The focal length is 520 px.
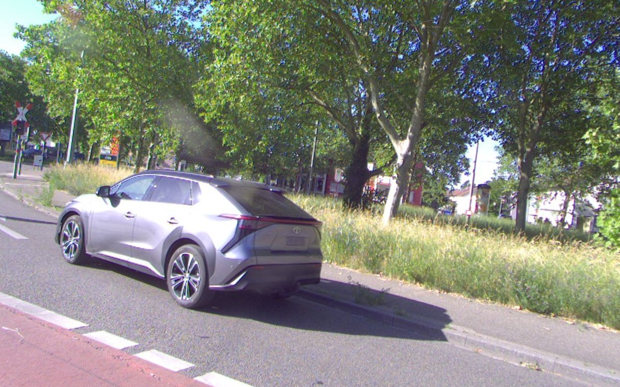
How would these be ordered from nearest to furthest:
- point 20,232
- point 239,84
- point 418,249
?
point 418,249 < point 20,232 < point 239,84

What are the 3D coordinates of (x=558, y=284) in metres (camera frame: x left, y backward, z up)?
(-3.72, -7.79, -1.31)

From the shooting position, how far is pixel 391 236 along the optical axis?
10891 mm

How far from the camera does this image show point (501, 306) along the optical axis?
8.31 m

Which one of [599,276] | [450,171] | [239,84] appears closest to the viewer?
[599,276]

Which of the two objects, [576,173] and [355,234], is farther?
[576,173]

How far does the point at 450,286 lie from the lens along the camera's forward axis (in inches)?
358

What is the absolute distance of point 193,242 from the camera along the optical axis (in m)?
6.09

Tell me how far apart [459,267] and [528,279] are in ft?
3.74

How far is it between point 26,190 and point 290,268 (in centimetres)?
1899

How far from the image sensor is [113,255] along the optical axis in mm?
7275

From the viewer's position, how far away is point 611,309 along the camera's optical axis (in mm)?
7456

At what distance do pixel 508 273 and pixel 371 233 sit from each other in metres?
3.25

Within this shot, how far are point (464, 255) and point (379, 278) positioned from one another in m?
2.31

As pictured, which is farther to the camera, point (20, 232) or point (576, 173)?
point (576, 173)

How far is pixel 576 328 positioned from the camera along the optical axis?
732 centimetres

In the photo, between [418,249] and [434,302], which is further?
[418,249]

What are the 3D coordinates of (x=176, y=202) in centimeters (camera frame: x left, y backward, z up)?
(185, -716, -12)

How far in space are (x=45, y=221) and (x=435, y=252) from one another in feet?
32.3

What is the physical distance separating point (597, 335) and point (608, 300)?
0.82 m

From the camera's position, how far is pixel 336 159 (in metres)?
56.4

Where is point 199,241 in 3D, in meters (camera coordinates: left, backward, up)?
(1.30, -6.05, -0.54)

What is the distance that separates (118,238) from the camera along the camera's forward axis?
713 centimetres
